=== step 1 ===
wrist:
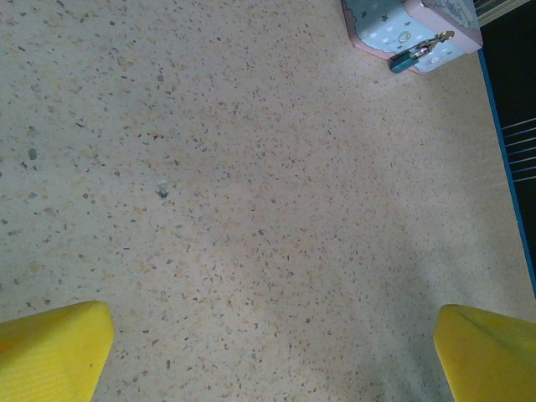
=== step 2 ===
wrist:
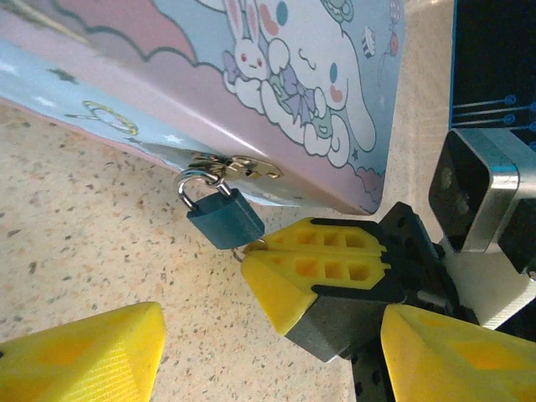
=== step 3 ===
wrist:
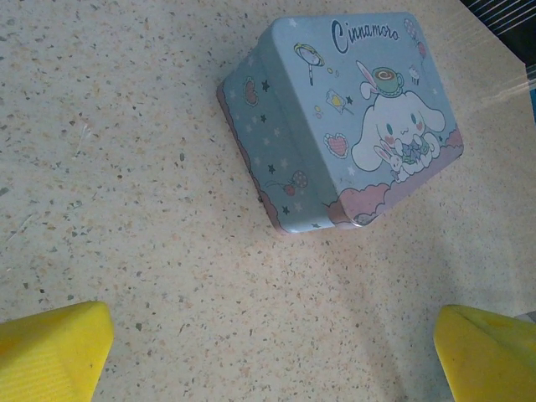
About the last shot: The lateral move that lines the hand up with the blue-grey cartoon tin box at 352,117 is 48mm right.
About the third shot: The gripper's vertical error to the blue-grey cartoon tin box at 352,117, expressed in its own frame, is 27mm up.
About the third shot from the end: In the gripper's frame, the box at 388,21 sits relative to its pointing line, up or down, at 86mm up.
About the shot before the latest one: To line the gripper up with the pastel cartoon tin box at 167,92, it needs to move 25mm left.
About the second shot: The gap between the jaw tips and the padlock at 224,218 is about 48mm.
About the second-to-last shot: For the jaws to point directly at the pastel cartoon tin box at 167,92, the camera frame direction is up.
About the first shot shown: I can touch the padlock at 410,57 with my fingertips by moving 156mm right, 51mm up and 343mm forward.
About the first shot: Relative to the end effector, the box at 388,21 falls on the right.
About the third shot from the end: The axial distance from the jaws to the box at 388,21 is 297mm.
